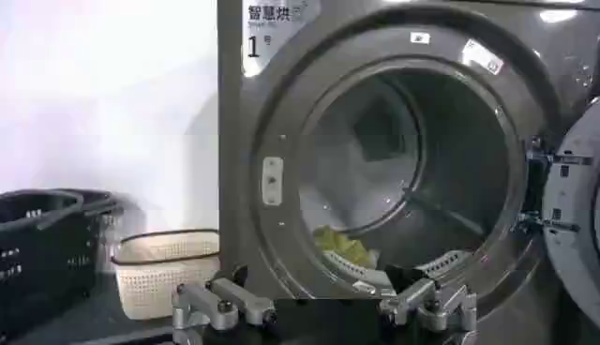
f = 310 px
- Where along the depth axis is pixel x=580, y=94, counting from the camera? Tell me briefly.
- Pixel x=580, y=94 appears at a camera distance of 21.6 centimetres.
